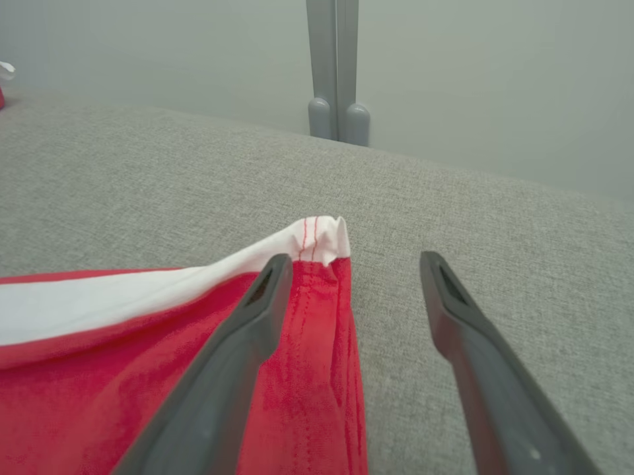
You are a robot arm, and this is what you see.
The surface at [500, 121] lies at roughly 0.441 meters from the camera.
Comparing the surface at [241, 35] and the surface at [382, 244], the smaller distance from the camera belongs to the surface at [382, 244].
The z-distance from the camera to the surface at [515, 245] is 0.167 meters.
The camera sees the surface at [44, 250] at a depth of 0.174 meters.
